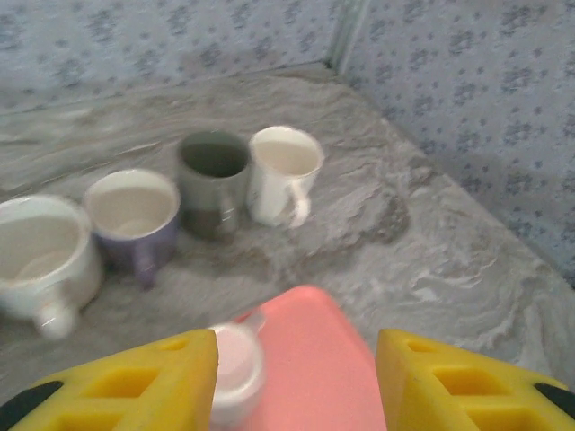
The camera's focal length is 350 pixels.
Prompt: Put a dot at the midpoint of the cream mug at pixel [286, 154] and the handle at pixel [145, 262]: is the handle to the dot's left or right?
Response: left

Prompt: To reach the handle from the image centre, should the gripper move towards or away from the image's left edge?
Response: towards

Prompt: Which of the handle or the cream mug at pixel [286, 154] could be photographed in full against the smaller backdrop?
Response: the handle

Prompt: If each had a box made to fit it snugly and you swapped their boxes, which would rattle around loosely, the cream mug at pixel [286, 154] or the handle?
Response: the handle

